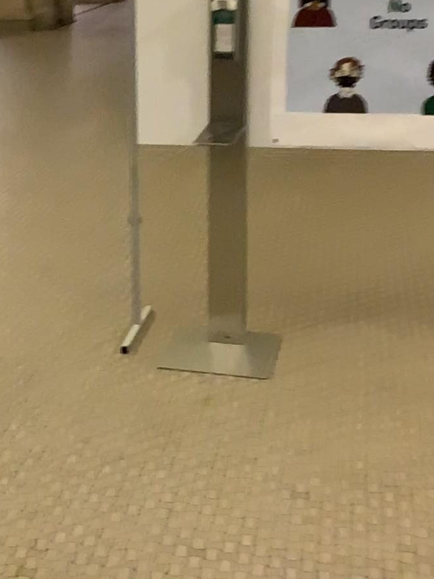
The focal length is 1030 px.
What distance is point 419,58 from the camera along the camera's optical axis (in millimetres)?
3456

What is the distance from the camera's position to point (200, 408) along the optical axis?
333cm

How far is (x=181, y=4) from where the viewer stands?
138 inches

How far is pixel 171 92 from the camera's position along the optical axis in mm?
3597

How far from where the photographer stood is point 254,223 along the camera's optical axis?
4873 mm

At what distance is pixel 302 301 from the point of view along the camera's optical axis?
165 inches

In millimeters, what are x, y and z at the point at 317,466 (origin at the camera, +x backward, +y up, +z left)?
(-3005, -502, -283)

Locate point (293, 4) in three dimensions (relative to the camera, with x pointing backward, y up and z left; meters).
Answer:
(-3.44, 0.95, -0.26)

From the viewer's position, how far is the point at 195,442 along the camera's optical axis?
3.13 metres

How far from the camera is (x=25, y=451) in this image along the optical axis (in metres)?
3.05

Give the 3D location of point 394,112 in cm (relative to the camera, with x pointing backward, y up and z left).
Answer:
(-351, 60, -60)

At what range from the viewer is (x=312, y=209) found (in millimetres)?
5007
